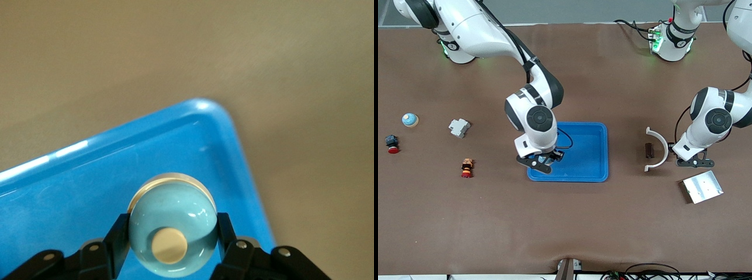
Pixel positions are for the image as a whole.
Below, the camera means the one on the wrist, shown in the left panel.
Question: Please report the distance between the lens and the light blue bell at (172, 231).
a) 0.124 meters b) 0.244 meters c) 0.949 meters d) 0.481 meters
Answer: a)

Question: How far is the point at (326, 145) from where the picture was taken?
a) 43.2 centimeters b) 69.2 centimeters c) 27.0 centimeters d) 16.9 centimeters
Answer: c)

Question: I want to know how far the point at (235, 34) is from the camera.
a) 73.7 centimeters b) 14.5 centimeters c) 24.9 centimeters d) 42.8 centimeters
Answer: c)

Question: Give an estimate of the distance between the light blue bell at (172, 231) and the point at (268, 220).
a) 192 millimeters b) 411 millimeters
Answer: a)

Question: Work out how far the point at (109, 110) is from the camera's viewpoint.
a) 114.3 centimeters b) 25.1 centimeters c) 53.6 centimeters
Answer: b)

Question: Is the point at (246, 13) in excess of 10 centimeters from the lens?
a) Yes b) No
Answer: a)

